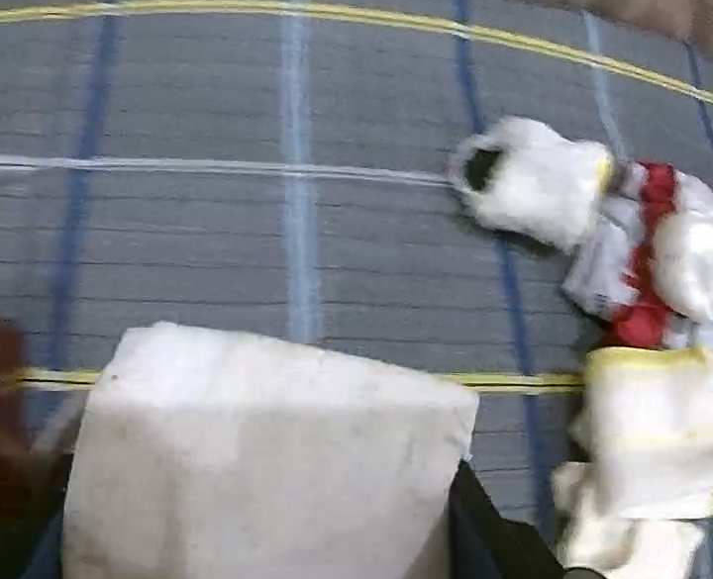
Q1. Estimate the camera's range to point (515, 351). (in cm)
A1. approximately 27.5 cm

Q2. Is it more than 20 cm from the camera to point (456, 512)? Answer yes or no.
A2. no

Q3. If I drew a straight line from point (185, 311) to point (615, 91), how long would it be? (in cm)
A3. approximately 31.3 cm

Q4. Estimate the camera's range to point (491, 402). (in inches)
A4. approximately 10.3 in

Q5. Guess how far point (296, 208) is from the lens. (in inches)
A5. approximately 11.1 in

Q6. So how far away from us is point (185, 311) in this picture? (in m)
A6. approximately 0.249 m

